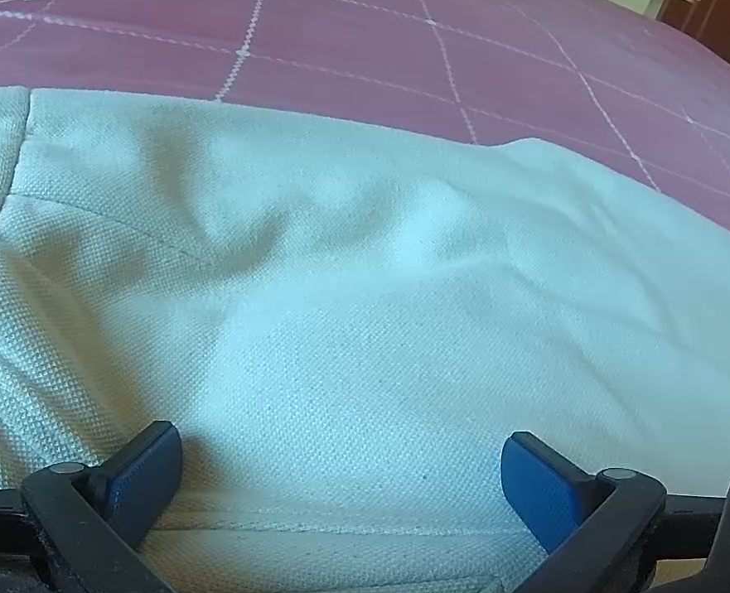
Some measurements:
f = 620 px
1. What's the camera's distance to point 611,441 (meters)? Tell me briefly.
The camera sees point 611,441 at a depth of 0.204 m.
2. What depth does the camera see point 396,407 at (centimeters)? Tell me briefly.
Looking through the camera, point 396,407 is about 18.5 cm away.
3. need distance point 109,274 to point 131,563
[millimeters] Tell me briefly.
Straight-line distance, point 109,274 to point 131,563: 126 mm.
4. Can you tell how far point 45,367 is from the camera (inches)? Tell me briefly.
The camera sees point 45,367 at a depth of 5.1 in.
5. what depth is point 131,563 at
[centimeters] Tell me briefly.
From the lens, point 131,563 is about 7.1 cm away.
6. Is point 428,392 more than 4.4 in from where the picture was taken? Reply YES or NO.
YES
